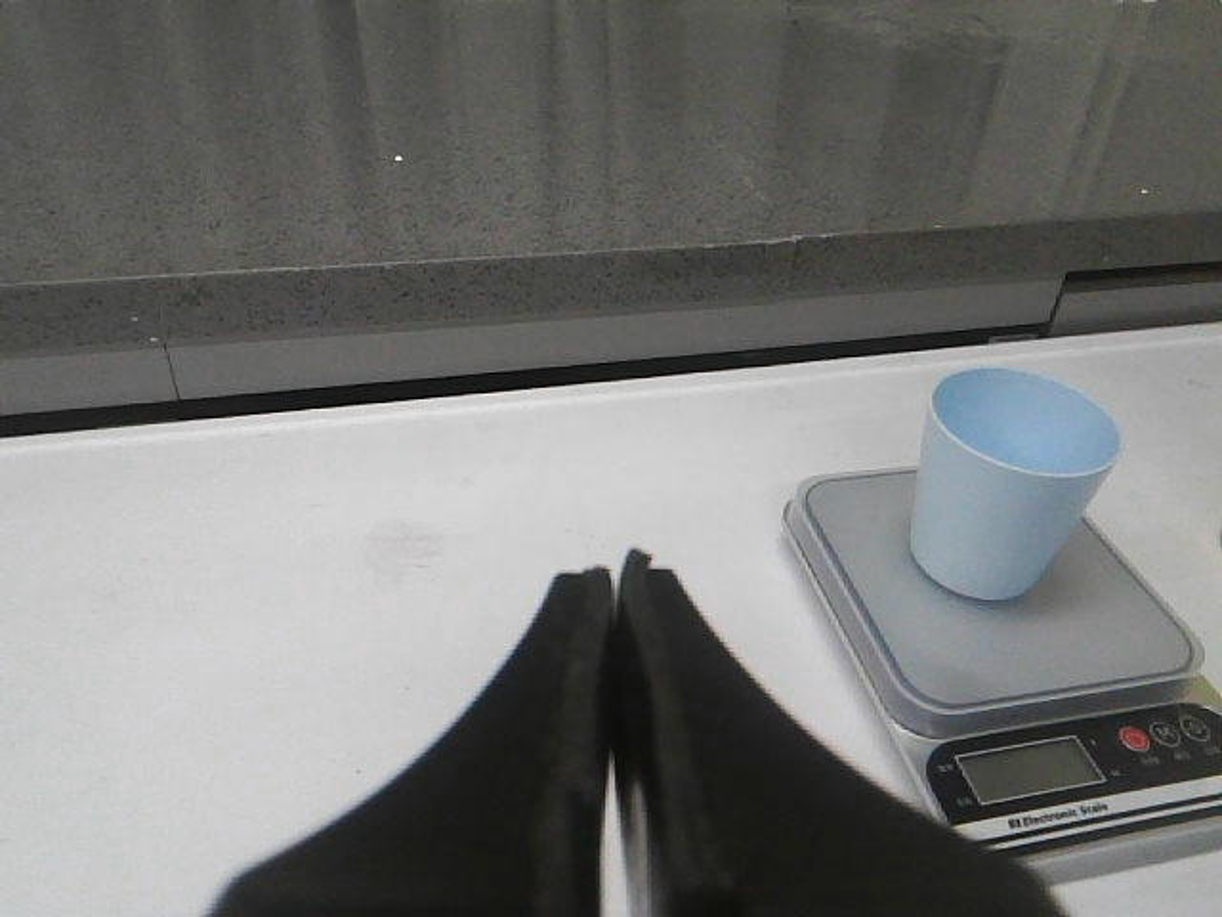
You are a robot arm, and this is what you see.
The longest measurement of the cup is around 0.10m.
Relative to the camera, the cup sits at a depth of 0.37m.
